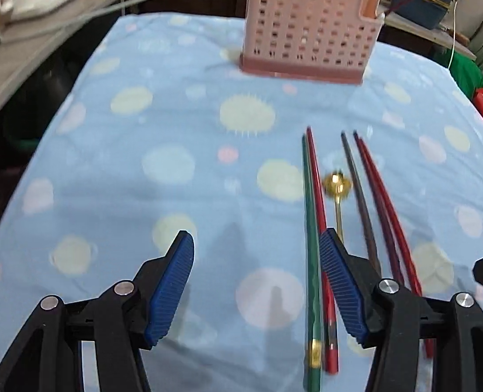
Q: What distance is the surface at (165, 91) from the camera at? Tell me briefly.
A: Looks like 30.5 centimeters.
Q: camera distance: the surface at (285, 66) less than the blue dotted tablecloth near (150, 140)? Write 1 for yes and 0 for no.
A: 0
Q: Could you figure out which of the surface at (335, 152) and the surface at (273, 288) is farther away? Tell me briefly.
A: The surface at (335, 152), I'd say.
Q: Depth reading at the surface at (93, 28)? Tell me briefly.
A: 47.7 centimeters or so.
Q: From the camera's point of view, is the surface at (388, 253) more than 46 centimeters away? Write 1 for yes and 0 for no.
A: 0
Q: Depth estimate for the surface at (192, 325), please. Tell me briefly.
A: Depth: 17.0 centimeters.
